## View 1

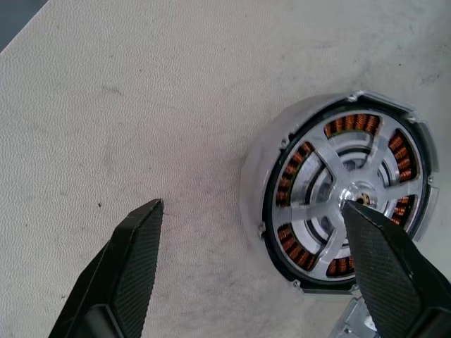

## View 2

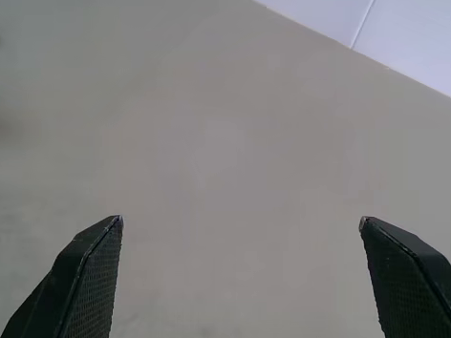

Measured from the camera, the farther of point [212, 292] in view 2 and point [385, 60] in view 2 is point [385, 60] in view 2.
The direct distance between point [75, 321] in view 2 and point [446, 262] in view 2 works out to 7 centimeters.
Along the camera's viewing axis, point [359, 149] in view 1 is 11 centimeters out.
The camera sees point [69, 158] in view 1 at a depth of 11 centimeters.
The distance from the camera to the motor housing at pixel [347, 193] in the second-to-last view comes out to 11 centimeters.
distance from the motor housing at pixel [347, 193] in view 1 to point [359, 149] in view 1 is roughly 2 centimeters
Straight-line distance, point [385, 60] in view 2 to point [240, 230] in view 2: 50 centimeters.
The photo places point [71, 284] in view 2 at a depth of 7 centimeters.
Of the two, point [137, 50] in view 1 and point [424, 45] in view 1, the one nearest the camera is point [137, 50] in view 1.
